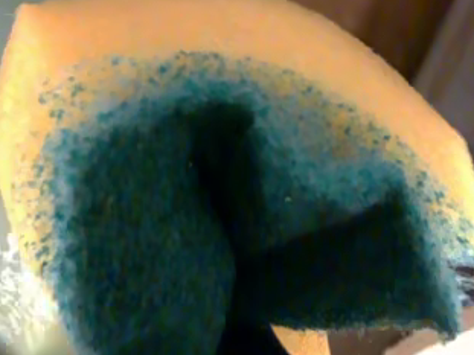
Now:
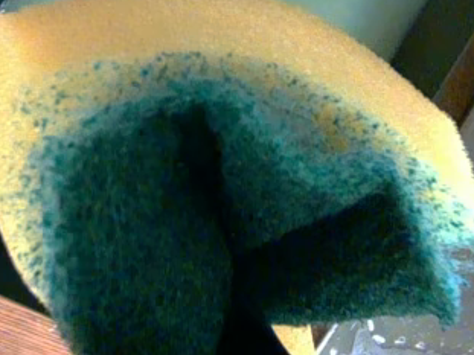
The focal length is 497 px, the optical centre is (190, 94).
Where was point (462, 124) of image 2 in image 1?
[439, 96]
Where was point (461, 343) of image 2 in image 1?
out of view
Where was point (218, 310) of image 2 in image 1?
on the gripper
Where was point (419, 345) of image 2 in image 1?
out of view
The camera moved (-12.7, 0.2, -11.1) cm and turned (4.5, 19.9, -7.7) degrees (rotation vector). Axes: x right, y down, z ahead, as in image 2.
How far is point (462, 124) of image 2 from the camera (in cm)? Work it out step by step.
Same point in image 1: (439, 96)
Lens distortion: small
Without the rotation = (439, 96) rotated by (-4.5, -19.9, 7.7) degrees = (245, 153)
Parallax in x = 245 - 462 = -217 px
Pixels from centre = 245 - 190 = 55 px
Depth = (focal length · move right - pixels from centre · move ahead) / parallax = (497 · (-12.7) - 55 · (-11.1)) / (-217) = (-6311.9 - (-610.5)) / (-217) = -5701.4 / (-217) = 26.3 cm
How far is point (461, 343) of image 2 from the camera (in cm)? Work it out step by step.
Same point in image 1: out of view, so can't triangulate
Depth ≈ 28.0 cm
